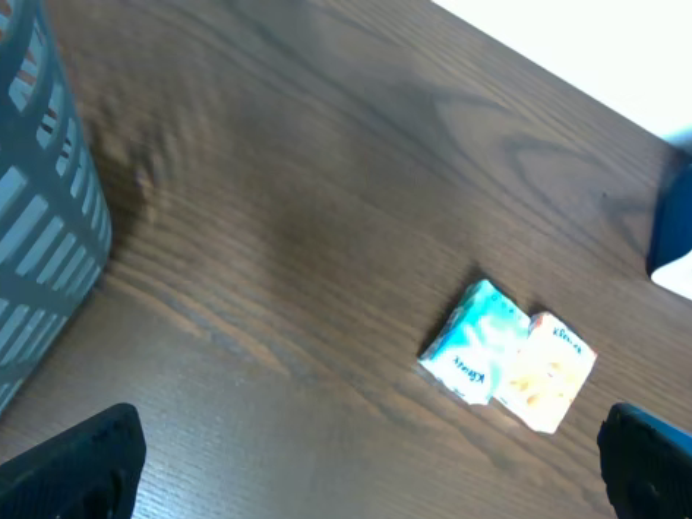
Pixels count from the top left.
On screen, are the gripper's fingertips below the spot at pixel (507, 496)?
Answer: No.
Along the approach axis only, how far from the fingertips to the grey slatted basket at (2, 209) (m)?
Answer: 0.104 m.
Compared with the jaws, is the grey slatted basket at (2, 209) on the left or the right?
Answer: Left.
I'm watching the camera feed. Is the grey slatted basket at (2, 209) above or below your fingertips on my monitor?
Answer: Above.
